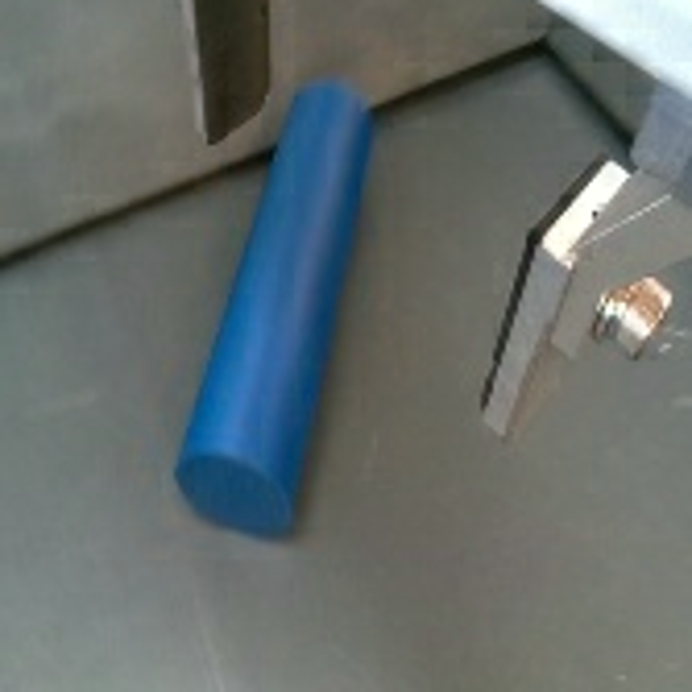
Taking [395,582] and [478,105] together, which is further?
[478,105]

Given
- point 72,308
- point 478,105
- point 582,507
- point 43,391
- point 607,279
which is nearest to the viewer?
point 607,279

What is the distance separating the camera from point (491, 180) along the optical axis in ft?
1.046

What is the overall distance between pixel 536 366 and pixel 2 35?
10.17 inches

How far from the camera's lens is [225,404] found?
0.206m

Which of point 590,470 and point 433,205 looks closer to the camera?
point 590,470

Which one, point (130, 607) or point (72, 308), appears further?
point (72, 308)

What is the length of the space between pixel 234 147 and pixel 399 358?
116mm

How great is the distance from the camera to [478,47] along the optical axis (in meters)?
0.349

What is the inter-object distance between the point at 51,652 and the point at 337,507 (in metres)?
0.102

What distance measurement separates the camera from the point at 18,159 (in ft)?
0.919

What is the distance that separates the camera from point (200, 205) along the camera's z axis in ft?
1.010

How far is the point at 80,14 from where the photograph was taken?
0.282 meters

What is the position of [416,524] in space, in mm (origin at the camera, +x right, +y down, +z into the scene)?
(25, 47, 230)

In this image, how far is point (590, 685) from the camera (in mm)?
204

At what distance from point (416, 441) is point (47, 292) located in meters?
0.168

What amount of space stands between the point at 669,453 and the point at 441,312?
0.313ft

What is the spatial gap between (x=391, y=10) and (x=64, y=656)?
264 millimetres

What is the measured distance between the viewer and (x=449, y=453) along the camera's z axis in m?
0.244

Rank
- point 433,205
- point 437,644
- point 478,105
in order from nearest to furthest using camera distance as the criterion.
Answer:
point 437,644 → point 433,205 → point 478,105

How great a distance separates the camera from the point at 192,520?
0.229 metres

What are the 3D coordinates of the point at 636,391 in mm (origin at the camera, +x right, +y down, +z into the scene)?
(114, 14, 259)

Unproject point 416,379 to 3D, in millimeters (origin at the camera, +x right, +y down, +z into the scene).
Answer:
(28, 10, 261)
